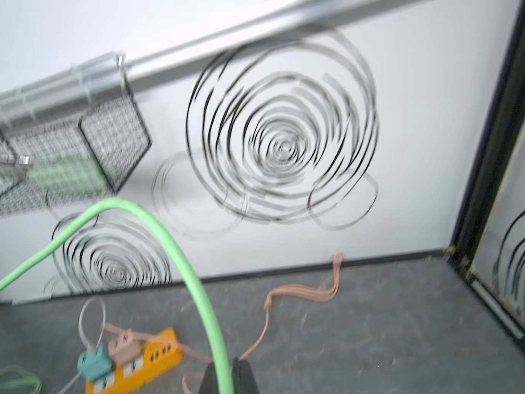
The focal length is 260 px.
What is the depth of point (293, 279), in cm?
52.9
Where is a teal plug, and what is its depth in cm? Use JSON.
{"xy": [93, 364], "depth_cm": 40.4}
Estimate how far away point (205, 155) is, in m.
0.478
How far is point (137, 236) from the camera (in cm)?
60.4
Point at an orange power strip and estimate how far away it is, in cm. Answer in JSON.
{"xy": [162, 356], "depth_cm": 43.0}
